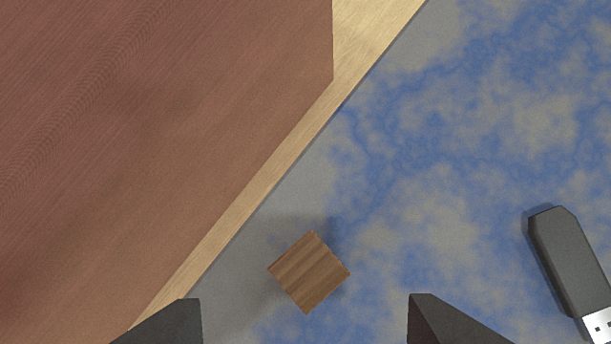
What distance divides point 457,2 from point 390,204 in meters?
0.10

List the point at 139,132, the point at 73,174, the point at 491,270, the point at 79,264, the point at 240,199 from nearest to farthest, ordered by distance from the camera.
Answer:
the point at 491,270 < the point at 73,174 < the point at 139,132 < the point at 79,264 < the point at 240,199

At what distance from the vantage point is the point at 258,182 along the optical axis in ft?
3.29

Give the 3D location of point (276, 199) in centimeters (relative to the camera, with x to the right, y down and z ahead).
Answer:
(-1.3, 1.2, 20.1)

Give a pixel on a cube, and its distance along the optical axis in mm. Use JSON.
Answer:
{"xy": [308, 271], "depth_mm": 173}

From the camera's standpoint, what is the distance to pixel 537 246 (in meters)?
0.18

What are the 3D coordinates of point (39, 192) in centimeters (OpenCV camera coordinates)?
(-23.6, 1.8, 41.1)

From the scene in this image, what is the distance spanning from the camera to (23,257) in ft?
1.50

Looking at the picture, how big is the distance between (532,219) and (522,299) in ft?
0.11

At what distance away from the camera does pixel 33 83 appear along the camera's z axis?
32.4 centimetres

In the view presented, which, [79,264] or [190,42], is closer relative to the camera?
[190,42]

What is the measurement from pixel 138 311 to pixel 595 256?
0.92m

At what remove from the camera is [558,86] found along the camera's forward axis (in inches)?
7.91

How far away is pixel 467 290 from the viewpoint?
190 millimetres

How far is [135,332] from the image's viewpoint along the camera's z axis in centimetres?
9.3

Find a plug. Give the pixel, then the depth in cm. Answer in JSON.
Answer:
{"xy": [573, 270], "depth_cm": 18.0}

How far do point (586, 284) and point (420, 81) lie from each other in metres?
0.10

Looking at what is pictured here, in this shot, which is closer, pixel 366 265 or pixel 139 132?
pixel 366 265

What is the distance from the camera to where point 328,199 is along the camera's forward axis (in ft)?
0.66
